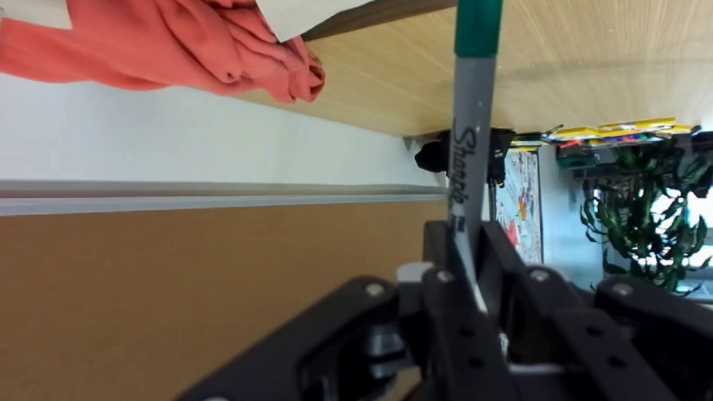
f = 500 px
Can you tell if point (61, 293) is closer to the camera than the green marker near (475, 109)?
nope
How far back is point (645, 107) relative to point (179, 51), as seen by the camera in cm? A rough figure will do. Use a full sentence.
The depth offset of point (645, 107) relative to point (179, 51) is 77 cm.
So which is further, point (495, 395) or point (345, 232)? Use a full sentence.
Of point (495, 395) and point (345, 232), the one sitting further away is point (345, 232).
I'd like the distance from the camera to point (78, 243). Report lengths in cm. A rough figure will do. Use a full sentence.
Point (78, 243) lies at roughly 66 cm from the camera.
